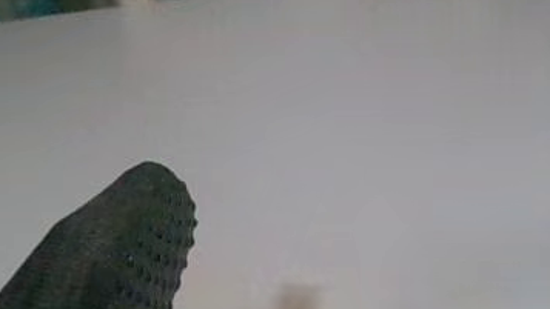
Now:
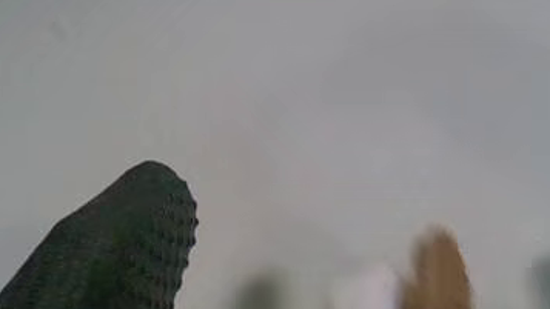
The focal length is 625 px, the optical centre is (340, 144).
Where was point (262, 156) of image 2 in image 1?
[215, 244]
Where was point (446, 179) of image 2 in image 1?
[337, 263]
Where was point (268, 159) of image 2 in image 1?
[219, 246]
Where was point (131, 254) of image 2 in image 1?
on the gripper
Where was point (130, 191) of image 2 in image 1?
on the gripper
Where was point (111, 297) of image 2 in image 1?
on the gripper
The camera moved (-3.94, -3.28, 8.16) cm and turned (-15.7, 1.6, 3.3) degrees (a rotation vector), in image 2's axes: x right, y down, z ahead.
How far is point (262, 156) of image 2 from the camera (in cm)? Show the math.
Same point in image 1: (215, 244)
Lens distortion: small
Corrected for the turn = (215, 244) rotated by (15.7, -1.6, -3.3) degrees = (199, 79)
Disparity in y = 79 - 156 = -77 px
Pixels from centre = 79 - 144 = -65 px
Depth = (focal length * move down - pixels from centre * move ahead) / disparity = (625 * (-3.28) - (-65) * 8.16) / (-77) = (-2050 - (-530.4)) / (-77) = -1519.6 / (-77) = 19.7 cm
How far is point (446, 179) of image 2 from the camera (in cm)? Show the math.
Same point in image 1: (337, 263)
Lens distortion: small
Corrected for the turn = (337, 263) rotated by (15.7, -1.6, -3.3) degrees = (321, 91)
Disparity in x = 321 - 446 = -125 px
Pixels from centre = 321 - 340 = -19 px
Depth = (focal length * move right - pixels from centre * move ahead) / disparity = (625 * (-3.94) - (-19) * 8.16) / (-125) = (-2462.5 - (-155.04)) / (-125) = -2307.46 / (-125) = 18.5 cm
